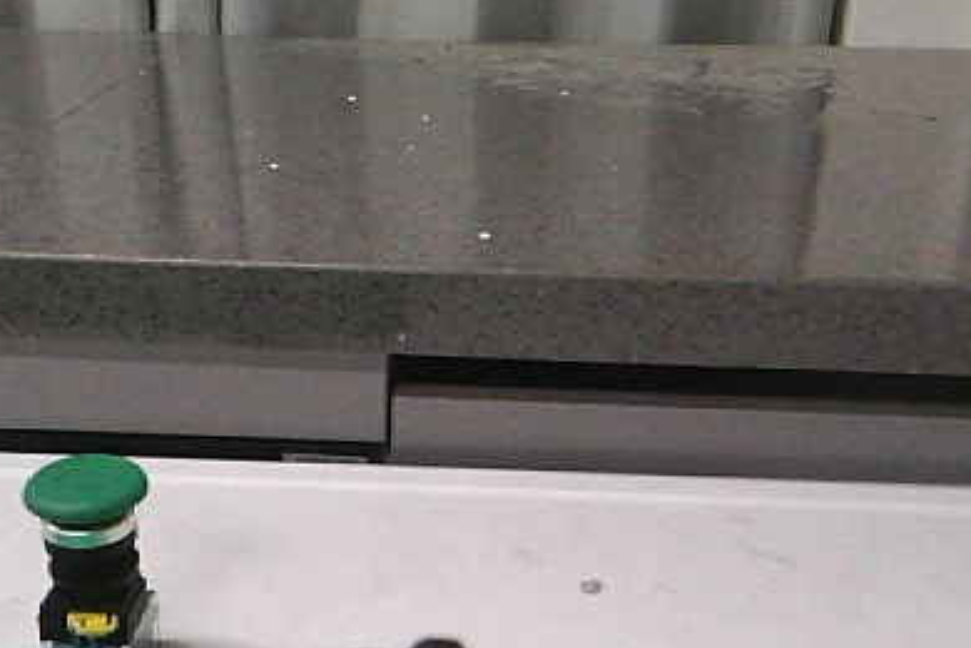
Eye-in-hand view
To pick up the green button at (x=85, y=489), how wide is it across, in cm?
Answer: 3.6
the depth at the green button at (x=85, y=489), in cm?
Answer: 38.1
